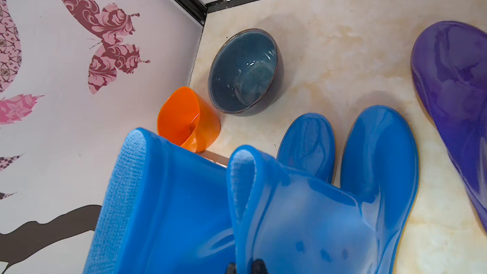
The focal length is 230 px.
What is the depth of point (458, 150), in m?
0.209
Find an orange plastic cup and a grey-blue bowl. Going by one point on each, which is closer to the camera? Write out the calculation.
Orange plastic cup: pixel (187, 121), depth ≈ 50.4 cm
Grey-blue bowl: pixel (246, 75), depth ≈ 43.7 cm
Comparison: 43.7 < 50.4
Closer to the camera: grey-blue bowl
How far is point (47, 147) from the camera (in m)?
0.410
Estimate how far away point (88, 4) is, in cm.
42.6
